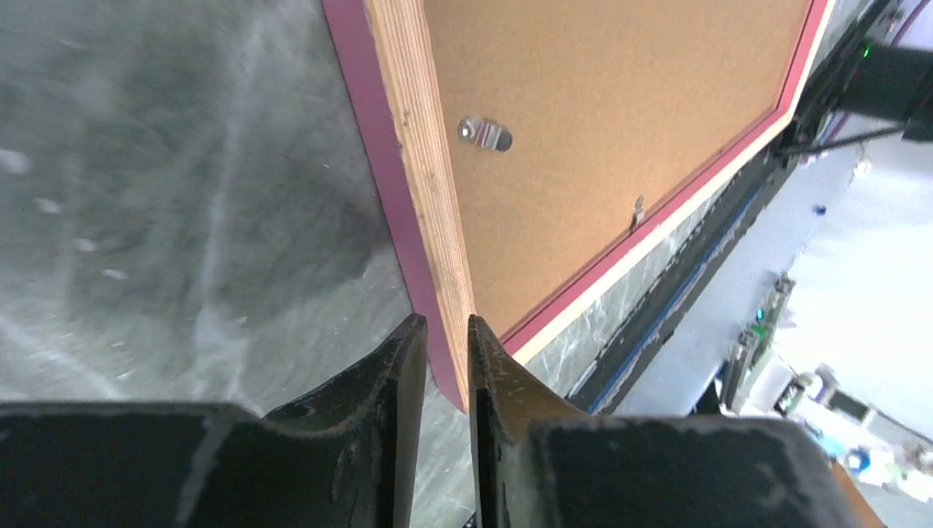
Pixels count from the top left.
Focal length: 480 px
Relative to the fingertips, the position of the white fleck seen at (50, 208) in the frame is higher.
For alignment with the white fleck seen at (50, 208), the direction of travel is left.
